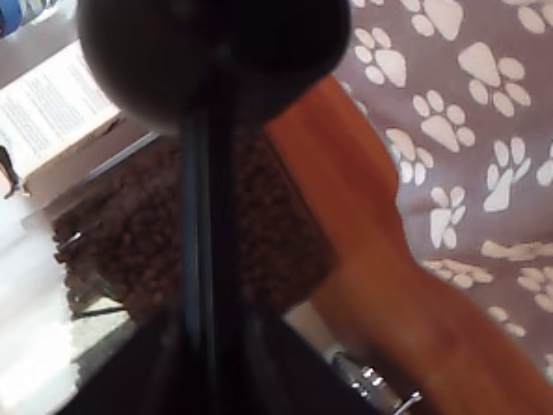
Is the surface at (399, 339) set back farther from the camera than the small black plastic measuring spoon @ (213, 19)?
Yes
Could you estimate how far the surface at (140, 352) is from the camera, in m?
0.111 m
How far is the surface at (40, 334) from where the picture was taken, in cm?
52.2 cm
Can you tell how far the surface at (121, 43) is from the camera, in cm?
13.9 cm
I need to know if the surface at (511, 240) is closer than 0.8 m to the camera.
Yes
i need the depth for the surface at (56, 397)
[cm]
51.6 cm
